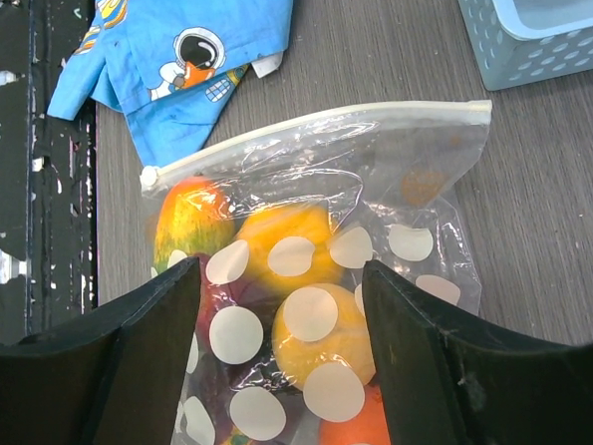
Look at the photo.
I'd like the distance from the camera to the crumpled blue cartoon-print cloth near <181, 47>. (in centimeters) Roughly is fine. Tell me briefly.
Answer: Estimated at 31 centimetres.
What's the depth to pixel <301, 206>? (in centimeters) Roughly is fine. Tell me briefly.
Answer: 24 centimetres.
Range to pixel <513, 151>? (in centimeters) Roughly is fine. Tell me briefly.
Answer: Roughly 30 centimetres.
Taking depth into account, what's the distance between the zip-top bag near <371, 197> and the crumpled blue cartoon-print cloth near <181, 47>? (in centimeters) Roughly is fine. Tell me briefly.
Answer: Around 20 centimetres.
